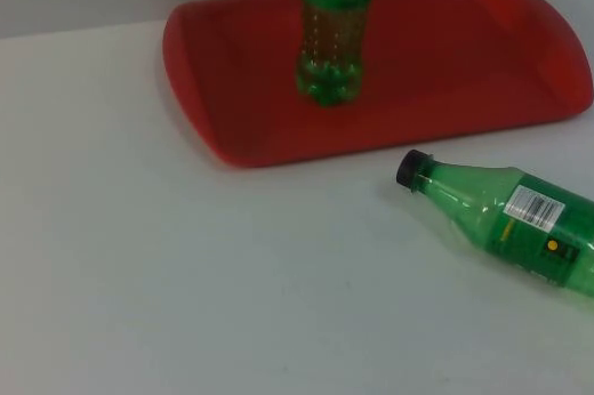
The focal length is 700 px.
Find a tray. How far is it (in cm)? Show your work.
Position in the image: (230, 112)
Endpoints: (172, 91), (577, 39)
Span in the image = sqrt((577 - 172)**2 + (91 - 39)**2) = 408 px
Physical span ~ 38.5 cm
Distance from the camera = focal length * physical span / span in the image = 700 * 38.5 / 408 = 66.1 cm
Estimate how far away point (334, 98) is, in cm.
63.1
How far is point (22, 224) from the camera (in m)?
0.55
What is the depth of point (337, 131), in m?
0.61
